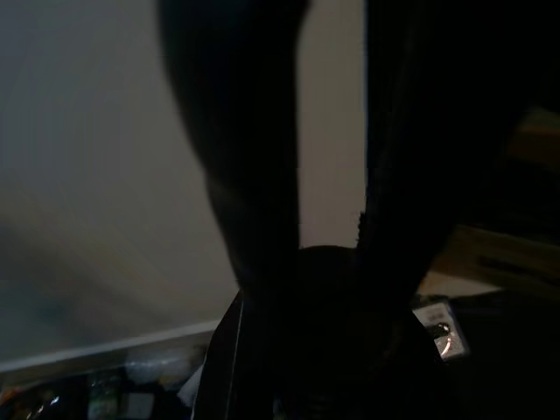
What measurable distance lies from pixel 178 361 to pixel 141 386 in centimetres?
9.4

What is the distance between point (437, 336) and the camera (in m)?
0.641

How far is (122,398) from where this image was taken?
67.2 cm

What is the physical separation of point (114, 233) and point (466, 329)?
627 mm

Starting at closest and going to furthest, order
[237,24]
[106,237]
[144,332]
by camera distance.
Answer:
[237,24] < [106,237] < [144,332]

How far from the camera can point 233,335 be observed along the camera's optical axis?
0.229 ft

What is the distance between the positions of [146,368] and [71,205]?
43.6cm

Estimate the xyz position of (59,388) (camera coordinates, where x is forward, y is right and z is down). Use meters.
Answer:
(0.686, -0.427, 0.353)

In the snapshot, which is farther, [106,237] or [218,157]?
[106,237]

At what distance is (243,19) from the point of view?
0.044 meters

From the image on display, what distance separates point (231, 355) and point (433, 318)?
27.14 inches

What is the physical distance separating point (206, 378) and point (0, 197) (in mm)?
391

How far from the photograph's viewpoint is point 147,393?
0.670 m

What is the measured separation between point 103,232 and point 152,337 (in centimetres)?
32.7

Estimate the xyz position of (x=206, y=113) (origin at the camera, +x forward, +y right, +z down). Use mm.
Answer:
(54, -11, -14)

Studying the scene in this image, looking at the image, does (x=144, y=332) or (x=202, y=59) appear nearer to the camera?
(x=202, y=59)

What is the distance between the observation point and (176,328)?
2.131 feet

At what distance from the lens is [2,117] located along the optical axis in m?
0.286

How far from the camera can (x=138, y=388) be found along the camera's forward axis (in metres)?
0.680

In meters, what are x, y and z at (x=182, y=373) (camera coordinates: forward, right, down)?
(0.658, -0.179, 0.310)

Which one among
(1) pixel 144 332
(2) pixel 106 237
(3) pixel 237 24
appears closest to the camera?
(3) pixel 237 24

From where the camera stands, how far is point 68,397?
2.225 feet

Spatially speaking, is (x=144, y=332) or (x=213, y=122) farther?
(x=144, y=332)
